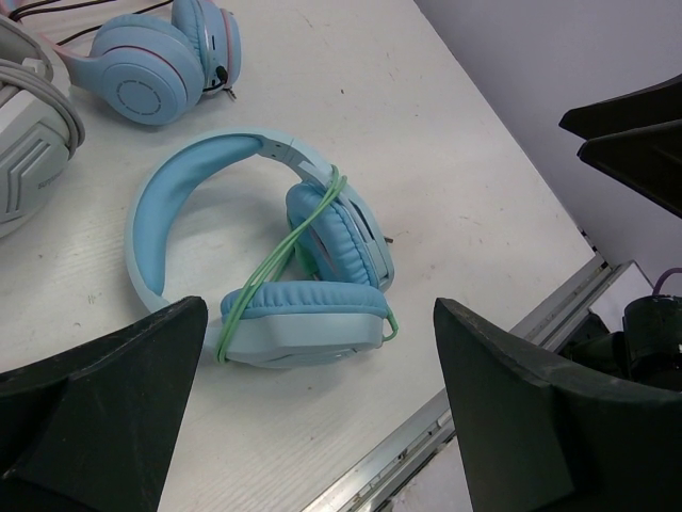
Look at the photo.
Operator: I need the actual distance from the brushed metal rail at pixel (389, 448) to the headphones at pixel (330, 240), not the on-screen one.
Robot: 18 centimetres
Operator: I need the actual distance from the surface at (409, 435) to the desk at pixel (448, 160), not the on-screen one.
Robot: 36 centimetres
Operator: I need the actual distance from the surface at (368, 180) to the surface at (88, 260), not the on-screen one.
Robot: 29 centimetres
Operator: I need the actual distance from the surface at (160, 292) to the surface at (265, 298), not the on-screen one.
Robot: 8 centimetres
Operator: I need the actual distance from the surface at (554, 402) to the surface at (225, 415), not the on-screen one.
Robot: 28 centimetres
